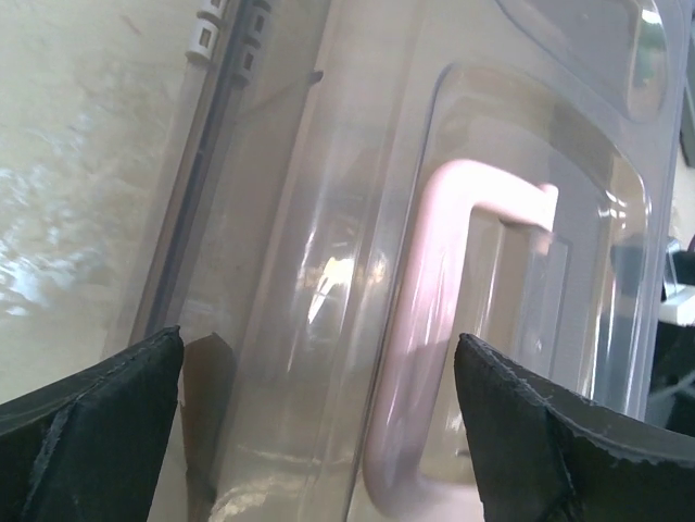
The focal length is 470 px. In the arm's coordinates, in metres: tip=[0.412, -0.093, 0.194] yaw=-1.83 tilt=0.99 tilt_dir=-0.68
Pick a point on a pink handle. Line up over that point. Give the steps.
Pink handle: pixel (427, 327)
Spot straight below the gripper: (320, 341)
Gap right in the picture ≈ 0.018 m
Gap up in the picture ≈ 0.006 m
Picture right, in the arm's axes = (cos(yaw), sin(yaw)) = (cos(-1.83), sin(-1.83)) = (-0.256, -0.967)
Picture up, in the arm's axes = (-sin(yaw), cos(yaw)) = (0.967, -0.256)
Move = gap right × picture right + gap up × picture up = 0.018 × (-0.256, -0.967) + 0.006 × (0.967, -0.256) = (0.001, -0.019) m
Goal = tip + move = (0.412, -0.093) + (0.001, -0.019) = (0.413, -0.112) m
Distance to move = √(0.001² + (-0.019)²) = 0.019 m
Lined up before moving (within 0.02 m)? 0.019 < 0.02, so yes
